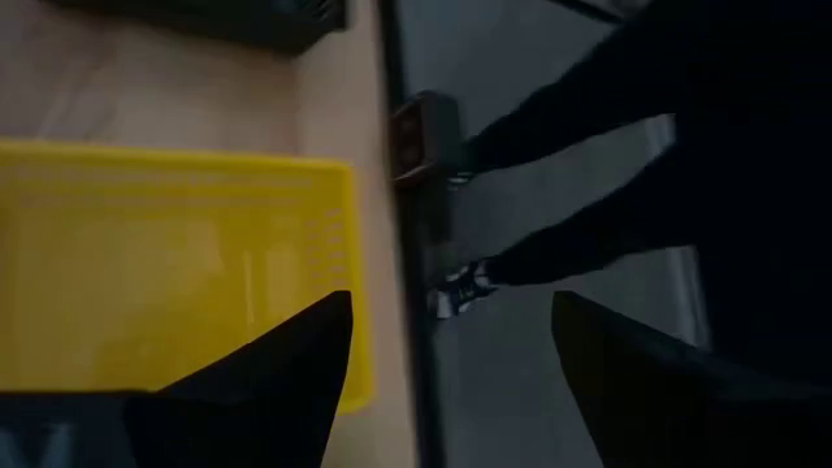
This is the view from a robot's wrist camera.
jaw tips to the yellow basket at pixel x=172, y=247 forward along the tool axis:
10.0 centimeters
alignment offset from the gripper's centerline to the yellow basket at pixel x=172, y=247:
13.5 centimeters to the left; 2.1 centimeters down
